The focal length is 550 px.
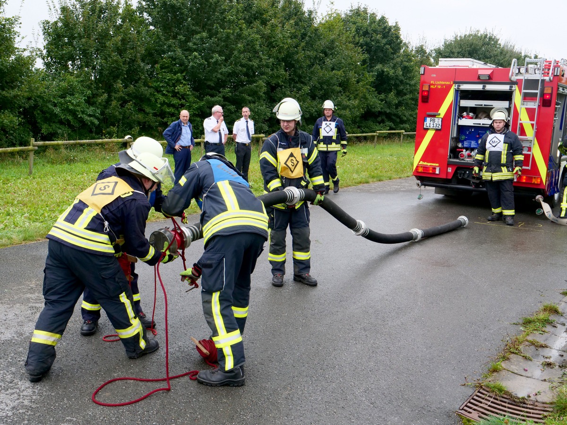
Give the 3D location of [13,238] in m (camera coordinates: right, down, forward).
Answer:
(-3.37, 0.33, 6.83)

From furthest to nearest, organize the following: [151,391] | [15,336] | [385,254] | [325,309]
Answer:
[385,254], [325,309], [15,336], [151,391]

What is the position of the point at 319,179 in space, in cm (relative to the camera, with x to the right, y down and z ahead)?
(38, -36, 591)

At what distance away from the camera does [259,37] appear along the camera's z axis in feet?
72.7

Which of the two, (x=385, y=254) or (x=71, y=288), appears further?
(x=385, y=254)

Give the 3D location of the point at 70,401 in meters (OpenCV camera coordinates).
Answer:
(-1.30, 1.15, 3.35)

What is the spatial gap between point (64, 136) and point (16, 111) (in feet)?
5.96

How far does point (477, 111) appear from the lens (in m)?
11.0

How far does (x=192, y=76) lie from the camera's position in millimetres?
21125

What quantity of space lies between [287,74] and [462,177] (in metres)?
15.7

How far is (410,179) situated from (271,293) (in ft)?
33.2

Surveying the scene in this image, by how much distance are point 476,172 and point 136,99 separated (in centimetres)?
1400

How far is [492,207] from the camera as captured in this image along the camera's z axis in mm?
9555

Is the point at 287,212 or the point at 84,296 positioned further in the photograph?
the point at 287,212

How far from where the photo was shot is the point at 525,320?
4.90 meters

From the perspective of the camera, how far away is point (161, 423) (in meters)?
3.13

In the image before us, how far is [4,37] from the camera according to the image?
14.0m

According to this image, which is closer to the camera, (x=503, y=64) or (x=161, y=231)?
(x=161, y=231)

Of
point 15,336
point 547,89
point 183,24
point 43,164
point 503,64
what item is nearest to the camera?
point 15,336

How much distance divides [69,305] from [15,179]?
8.62m

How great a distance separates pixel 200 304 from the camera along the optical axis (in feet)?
16.8

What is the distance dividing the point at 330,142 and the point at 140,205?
8019 mm

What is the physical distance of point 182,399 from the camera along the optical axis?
11.2 feet
